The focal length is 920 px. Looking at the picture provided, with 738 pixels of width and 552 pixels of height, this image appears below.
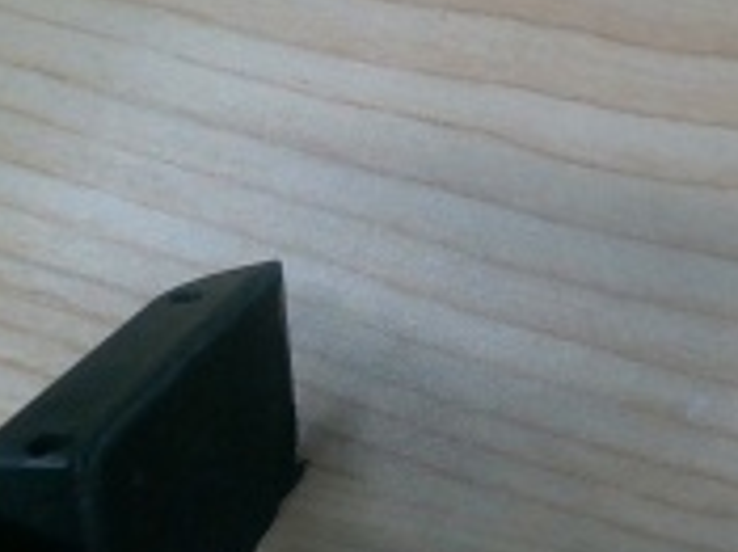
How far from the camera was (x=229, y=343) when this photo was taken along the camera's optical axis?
0.269ft

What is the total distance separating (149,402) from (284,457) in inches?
1.25

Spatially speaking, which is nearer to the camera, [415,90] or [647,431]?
[647,431]

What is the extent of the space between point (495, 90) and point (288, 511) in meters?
0.06

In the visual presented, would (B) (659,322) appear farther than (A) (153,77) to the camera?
No

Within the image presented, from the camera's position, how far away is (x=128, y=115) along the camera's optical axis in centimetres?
13.3

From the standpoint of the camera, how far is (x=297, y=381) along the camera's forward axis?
110mm

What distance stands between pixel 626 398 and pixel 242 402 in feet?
0.14

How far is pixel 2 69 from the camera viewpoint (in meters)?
0.14

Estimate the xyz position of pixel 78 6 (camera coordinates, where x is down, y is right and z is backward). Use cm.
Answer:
(-3.9, -4.1, -14.4)

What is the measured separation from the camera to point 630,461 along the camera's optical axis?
0.10 metres

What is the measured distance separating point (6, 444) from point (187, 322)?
0.74 inches

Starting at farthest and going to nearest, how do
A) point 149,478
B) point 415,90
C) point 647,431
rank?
point 415,90
point 647,431
point 149,478

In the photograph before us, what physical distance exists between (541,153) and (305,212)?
1.22 inches

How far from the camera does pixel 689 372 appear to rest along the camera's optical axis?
0.10 m

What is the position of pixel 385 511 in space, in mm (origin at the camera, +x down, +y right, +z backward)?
(25, 2, -100)

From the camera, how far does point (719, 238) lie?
0.11m

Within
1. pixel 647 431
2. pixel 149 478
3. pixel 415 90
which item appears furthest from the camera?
pixel 415 90

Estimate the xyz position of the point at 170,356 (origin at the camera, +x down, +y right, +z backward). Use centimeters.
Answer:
(0.6, -1.5, -7.6)

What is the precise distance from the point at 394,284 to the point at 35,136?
0.05m

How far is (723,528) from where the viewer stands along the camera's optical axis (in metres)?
0.09

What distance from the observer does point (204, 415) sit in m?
0.08
